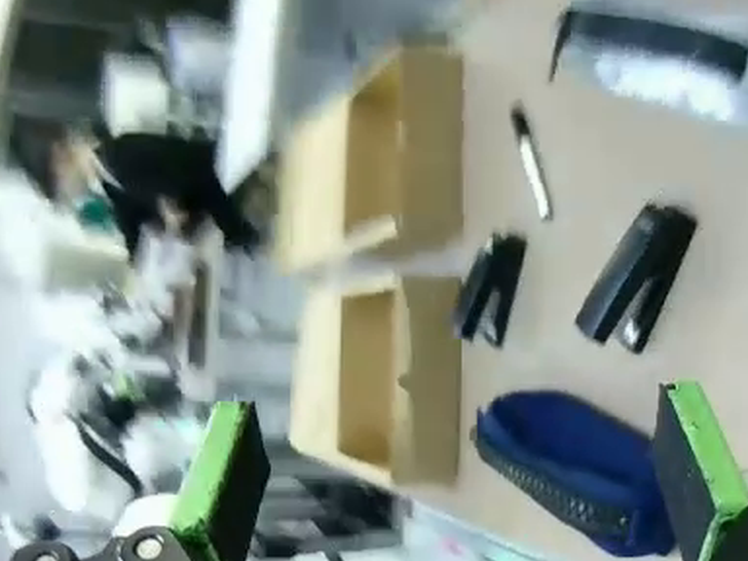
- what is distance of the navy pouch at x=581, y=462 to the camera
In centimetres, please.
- In camera coordinates, the navy pouch at x=581, y=462 has a depth of 52.4 centimetres.
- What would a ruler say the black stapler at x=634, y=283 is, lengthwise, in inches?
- The span of the black stapler at x=634, y=283 along its longest direction is 4.6 inches.
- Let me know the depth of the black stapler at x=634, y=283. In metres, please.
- The black stapler at x=634, y=283 is at a depth of 0.524 metres.
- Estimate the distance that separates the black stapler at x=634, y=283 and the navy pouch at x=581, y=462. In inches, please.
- A string stretched from the black stapler at x=634, y=283 to the navy pouch at x=581, y=462 would measure 5.7 inches.
